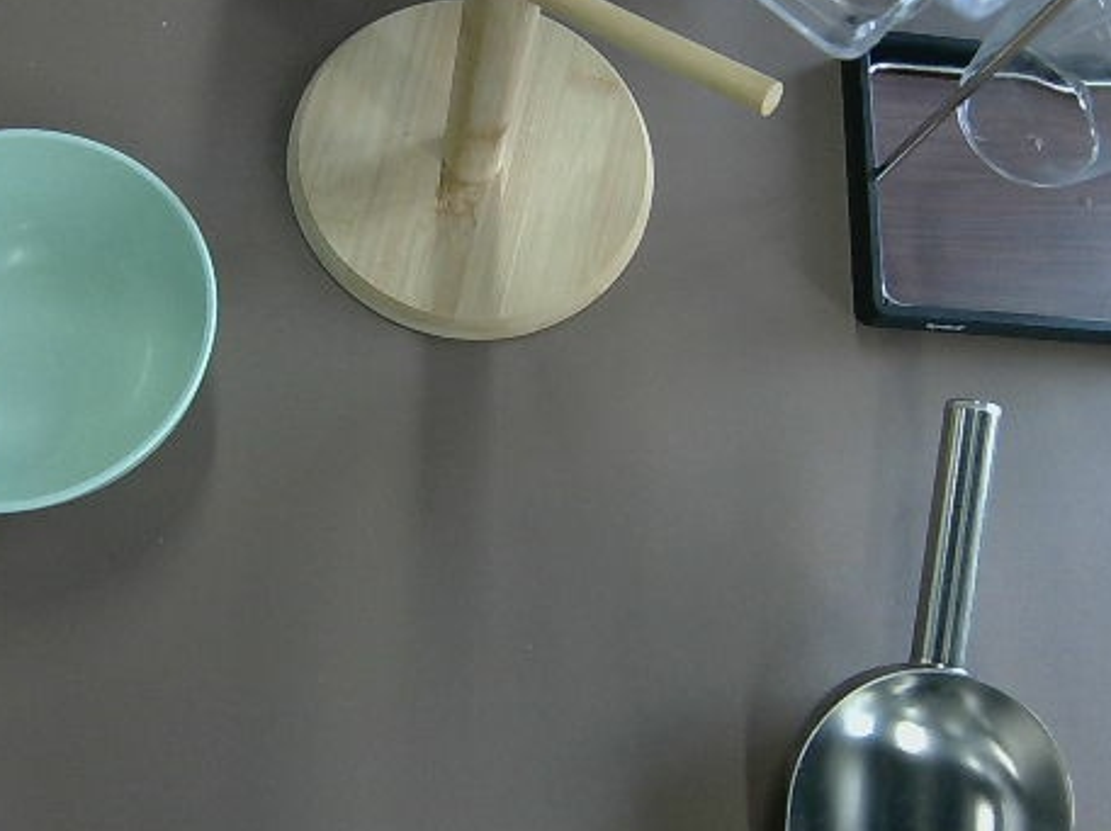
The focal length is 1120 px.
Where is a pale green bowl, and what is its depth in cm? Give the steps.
Pixel: (6, 314)
Endpoints: (4, 132), (4, 511)
Apparent span = 511 − 132 = 379 px
True span ≈ 13.2 cm
Depth = focal length × true span / apparent span = 1120 × 13.2 / 379 = 39.0 cm
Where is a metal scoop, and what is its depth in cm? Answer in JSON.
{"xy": [929, 795], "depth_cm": 37.8}
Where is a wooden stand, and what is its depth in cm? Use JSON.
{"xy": [470, 156], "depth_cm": 43.1}
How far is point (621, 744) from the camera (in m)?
0.41
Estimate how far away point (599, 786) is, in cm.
40.1
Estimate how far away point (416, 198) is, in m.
0.45
